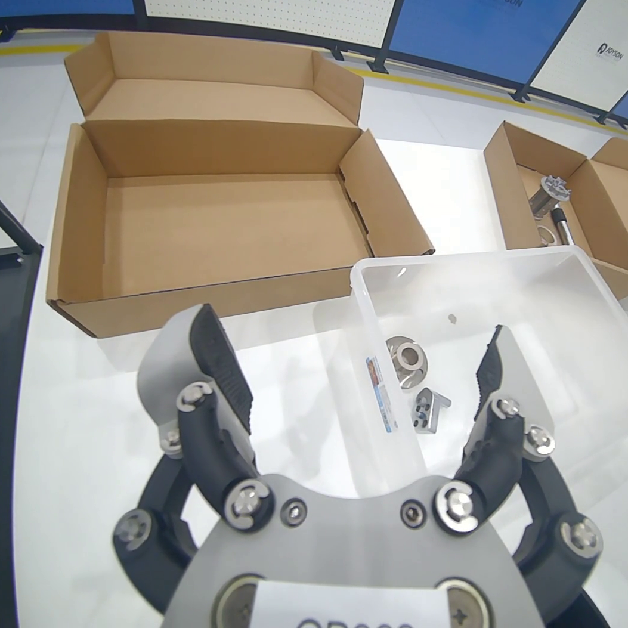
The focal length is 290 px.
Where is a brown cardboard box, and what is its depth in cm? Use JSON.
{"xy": [224, 176], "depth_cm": 36.5}
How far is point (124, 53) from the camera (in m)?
0.360
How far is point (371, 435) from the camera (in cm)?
26.7
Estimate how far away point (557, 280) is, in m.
0.353
